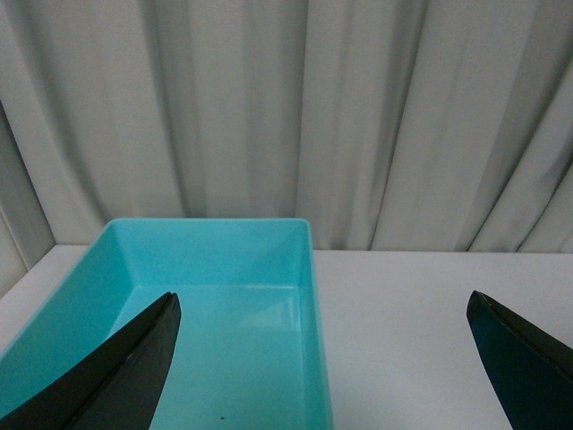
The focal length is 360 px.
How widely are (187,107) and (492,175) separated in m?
0.41

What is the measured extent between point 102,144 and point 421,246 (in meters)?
0.48

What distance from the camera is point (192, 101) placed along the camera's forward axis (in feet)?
1.43

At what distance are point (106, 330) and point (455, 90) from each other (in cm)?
48.8

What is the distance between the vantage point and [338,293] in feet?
1.56

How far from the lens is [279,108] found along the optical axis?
44.0cm

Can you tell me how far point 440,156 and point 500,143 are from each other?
0.08 m

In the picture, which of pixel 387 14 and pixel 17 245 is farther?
pixel 17 245

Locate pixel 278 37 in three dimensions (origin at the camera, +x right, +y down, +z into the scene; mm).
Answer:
(-8, -204, 397)

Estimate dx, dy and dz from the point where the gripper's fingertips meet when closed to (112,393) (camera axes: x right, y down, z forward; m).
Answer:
(-0.042, 0.012, -0.034)

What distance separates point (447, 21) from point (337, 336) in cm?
36.5

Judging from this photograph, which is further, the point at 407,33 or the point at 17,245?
the point at 17,245

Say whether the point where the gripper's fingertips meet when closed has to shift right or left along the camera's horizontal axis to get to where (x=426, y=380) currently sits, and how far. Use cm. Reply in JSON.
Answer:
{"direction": "right", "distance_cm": 13.7}

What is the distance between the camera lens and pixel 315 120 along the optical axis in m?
0.44

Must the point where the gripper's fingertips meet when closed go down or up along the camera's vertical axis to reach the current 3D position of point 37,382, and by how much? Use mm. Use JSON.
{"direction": "down", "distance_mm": 113}

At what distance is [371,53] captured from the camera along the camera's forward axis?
39.7 centimetres

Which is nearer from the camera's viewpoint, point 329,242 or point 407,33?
point 407,33

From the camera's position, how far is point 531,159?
18.13 inches

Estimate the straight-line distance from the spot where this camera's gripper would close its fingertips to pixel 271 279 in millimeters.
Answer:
378

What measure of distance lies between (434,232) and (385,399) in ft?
0.90

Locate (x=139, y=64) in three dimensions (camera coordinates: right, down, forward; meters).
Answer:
(-0.165, -0.176, 0.399)

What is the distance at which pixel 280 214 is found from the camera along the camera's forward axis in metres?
0.53

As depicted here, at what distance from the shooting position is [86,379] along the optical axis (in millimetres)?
66

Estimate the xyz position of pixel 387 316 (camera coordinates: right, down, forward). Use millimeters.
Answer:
(126, 120, 444)

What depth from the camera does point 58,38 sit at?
40.2 cm
